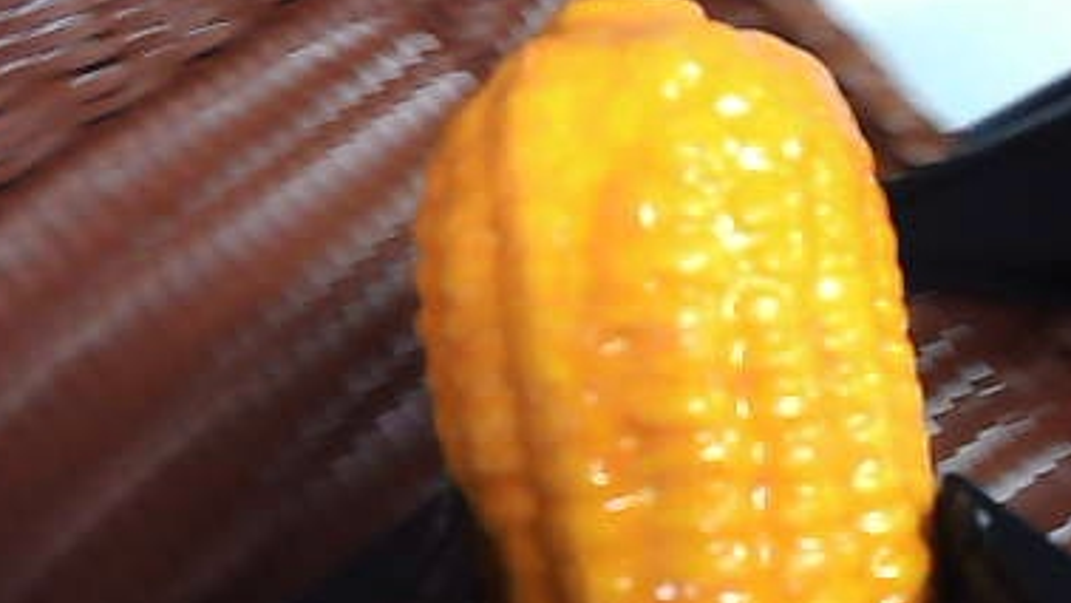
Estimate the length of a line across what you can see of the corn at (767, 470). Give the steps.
Real size ≈ 4.3 cm
Edges: (481, 518), (925, 444)
Size in the image = √((925 - 481)² + (518 - 444)²) = 450 px
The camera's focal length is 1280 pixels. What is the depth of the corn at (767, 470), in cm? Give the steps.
Depth = focal length × real size / size in the image = 1280 × 4.3 / 450 = 12.2 cm
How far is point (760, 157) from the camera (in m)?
0.116
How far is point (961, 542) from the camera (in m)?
0.117
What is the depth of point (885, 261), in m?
0.128
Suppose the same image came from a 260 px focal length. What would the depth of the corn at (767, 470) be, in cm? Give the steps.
Depth = focal length × real size / size in the image = 260 × 4.3 / 450 = 2.5 cm
